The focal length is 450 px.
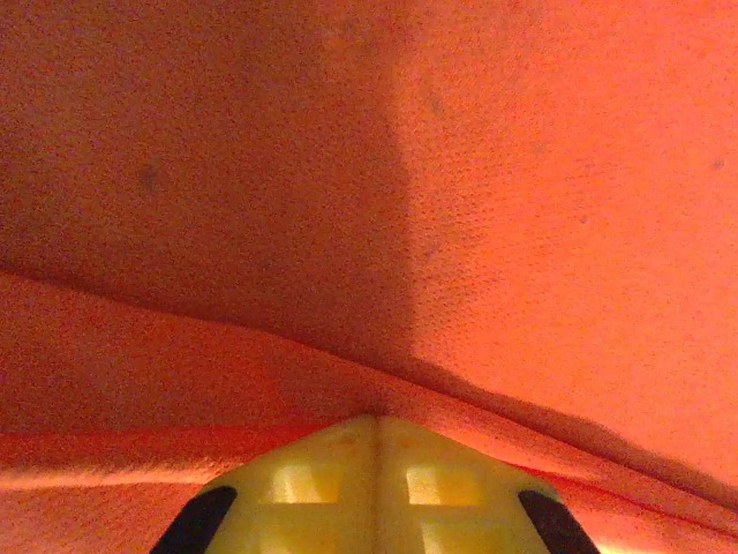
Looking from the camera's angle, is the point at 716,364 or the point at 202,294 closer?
the point at 202,294

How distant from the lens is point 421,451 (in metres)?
0.074

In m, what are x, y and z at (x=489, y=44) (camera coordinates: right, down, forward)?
(0.021, -0.040, 0.078)

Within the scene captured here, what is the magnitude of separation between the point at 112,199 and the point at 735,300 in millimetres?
140

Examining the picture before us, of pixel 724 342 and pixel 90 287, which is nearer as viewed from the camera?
pixel 90 287

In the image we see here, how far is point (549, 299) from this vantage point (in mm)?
99

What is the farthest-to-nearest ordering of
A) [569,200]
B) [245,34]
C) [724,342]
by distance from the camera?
[724,342] → [569,200] → [245,34]

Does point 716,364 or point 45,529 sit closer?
point 45,529

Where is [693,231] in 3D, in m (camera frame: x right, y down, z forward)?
(0.074, -0.010, 0.101)

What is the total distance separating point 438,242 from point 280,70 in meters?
0.041

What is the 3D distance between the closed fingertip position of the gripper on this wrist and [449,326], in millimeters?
29

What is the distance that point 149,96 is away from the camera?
0.222 ft

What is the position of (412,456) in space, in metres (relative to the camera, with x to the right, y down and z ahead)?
(0.007, 0.029, 0.073)

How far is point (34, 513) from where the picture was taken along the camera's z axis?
7.9cm

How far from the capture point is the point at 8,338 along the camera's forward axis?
71 millimetres

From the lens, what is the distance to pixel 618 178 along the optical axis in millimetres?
92

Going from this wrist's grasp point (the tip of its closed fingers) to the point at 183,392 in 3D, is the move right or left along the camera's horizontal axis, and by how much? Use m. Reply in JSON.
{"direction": "left", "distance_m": 0.034}

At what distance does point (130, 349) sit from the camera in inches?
3.01

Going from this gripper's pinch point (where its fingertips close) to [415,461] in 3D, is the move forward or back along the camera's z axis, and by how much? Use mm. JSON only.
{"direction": "back", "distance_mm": 22}

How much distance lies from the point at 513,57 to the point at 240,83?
0.158 ft

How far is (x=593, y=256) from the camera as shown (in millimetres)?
97

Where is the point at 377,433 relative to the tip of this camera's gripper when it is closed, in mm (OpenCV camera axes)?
(0, -6, -12)

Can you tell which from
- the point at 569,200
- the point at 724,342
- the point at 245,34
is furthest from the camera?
the point at 724,342

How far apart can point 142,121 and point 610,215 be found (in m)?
0.091

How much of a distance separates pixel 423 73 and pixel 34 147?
0.204 feet

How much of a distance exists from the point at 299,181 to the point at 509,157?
0.131 ft

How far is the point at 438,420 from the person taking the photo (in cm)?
9.4
